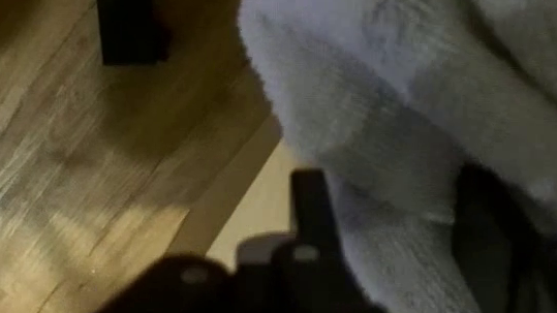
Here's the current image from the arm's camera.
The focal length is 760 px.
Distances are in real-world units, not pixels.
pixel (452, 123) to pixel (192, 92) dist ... 101.3 cm
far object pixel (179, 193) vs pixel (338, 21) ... pixel (179, 193)
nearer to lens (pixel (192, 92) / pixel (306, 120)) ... pixel (306, 120)
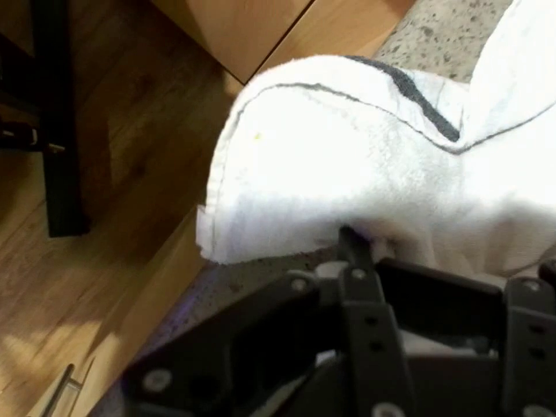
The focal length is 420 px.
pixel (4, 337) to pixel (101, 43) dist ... 79.4 cm
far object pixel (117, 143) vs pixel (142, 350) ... pixel (117, 143)
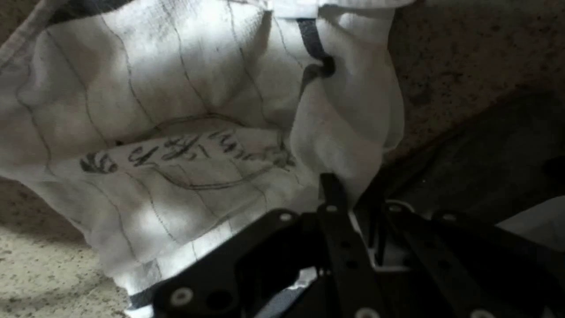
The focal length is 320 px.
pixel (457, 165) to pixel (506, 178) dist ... 4.4 cm
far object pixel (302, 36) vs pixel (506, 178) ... pixel (506, 178)
